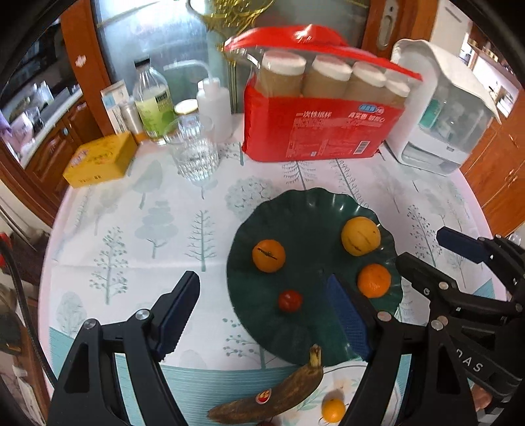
How wide does the hand have to open to take the small tomato? (in inches) Digits only.
=> 1.1
The dark green scalloped plate or the mandarin, farther from camera?
=> dark green scalloped plate
Which is nearer to the camera, would you say: the yellow box or the yellow fruit?
=> yellow fruit
